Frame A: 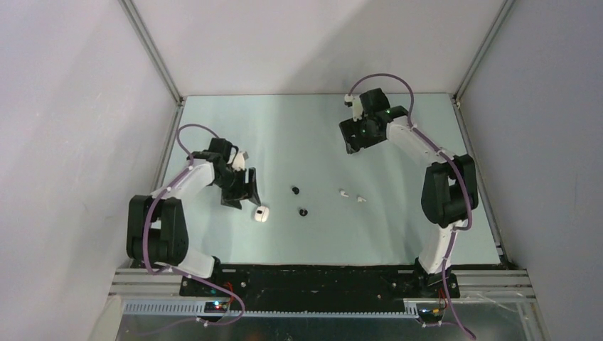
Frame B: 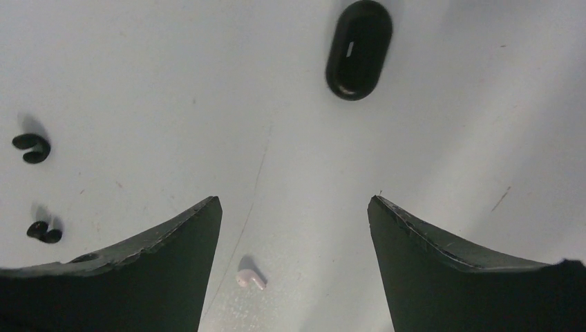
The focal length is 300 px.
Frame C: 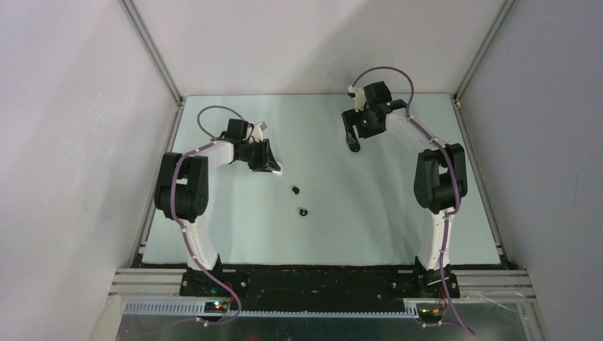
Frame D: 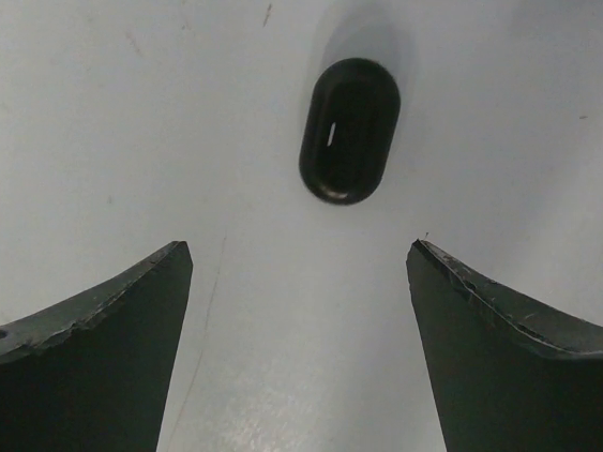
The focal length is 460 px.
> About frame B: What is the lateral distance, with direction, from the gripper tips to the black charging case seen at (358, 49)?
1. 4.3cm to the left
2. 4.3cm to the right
2
